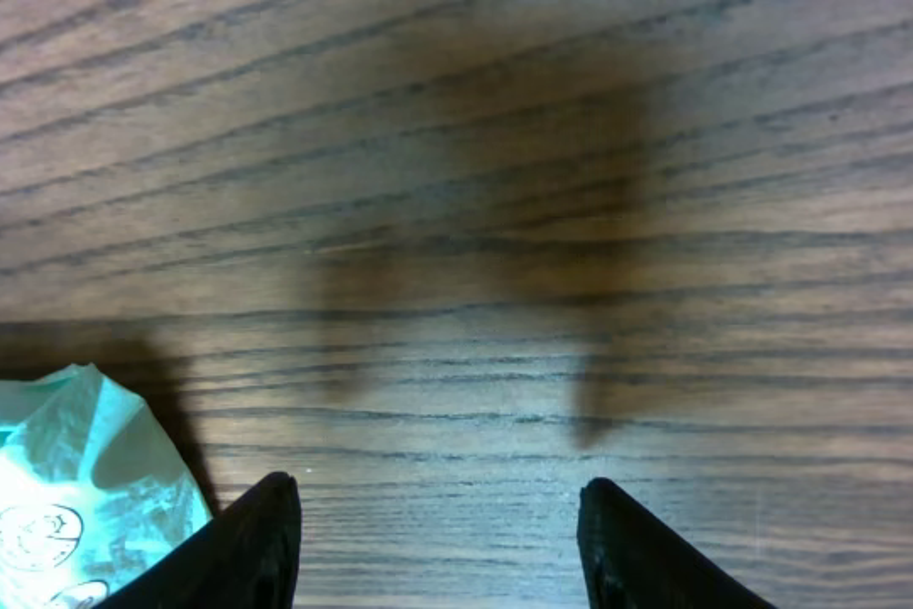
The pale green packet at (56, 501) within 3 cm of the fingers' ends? no
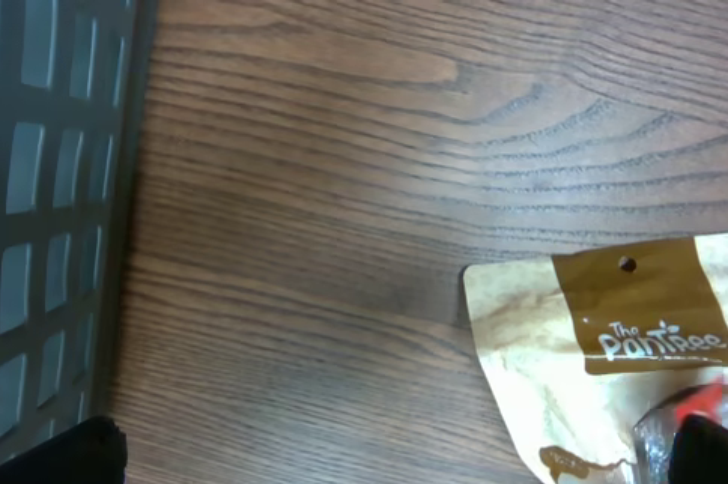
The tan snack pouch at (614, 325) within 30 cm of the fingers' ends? yes
